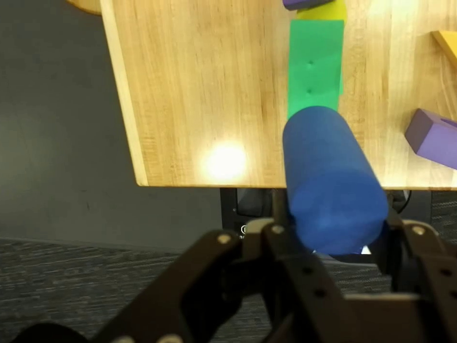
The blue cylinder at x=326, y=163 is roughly 3.9 centimetres across.
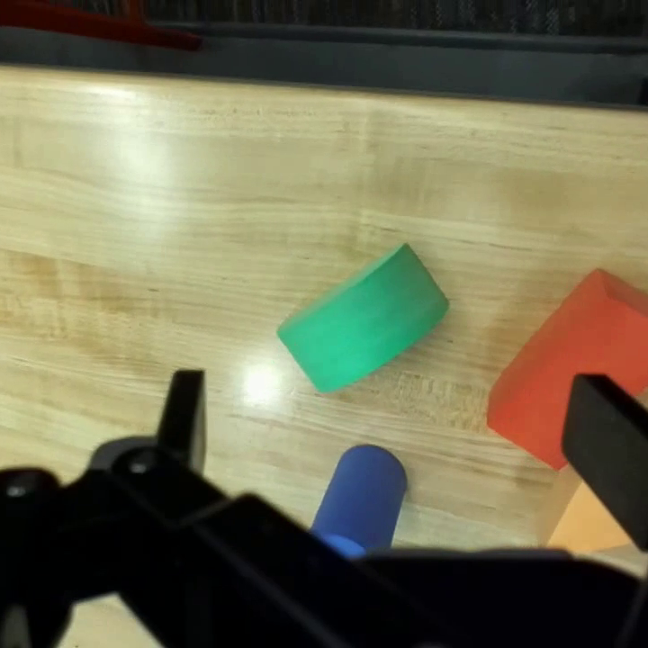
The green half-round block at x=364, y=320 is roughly 4.0 centimetres across.
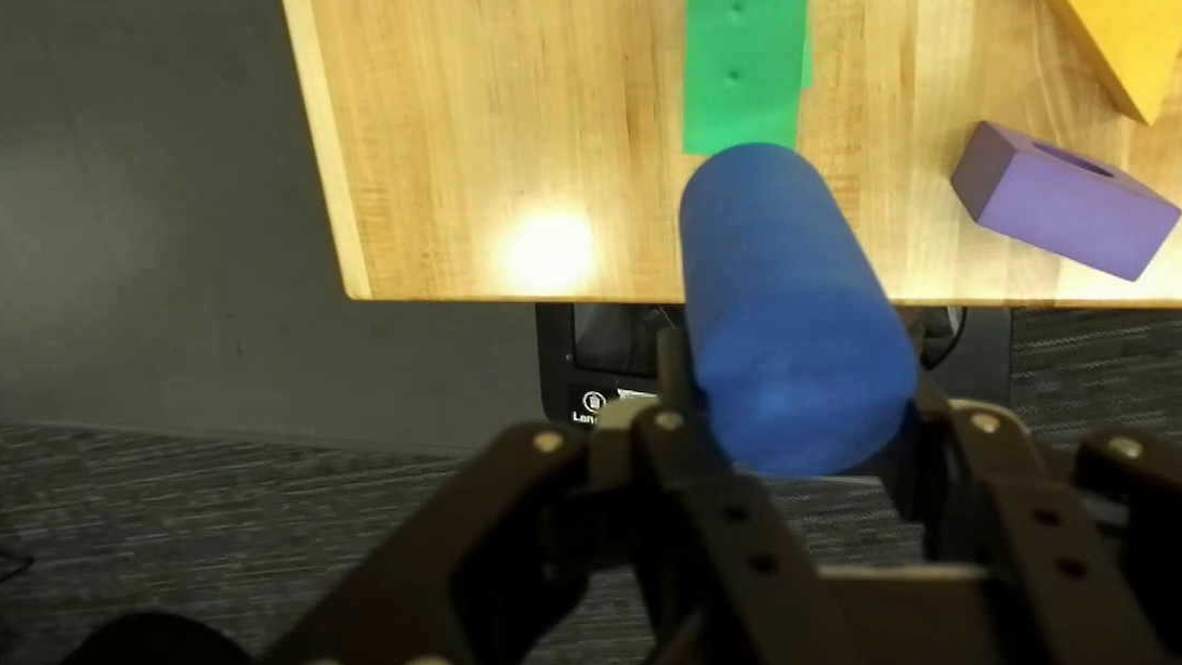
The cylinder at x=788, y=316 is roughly 3.9 centimetres across.
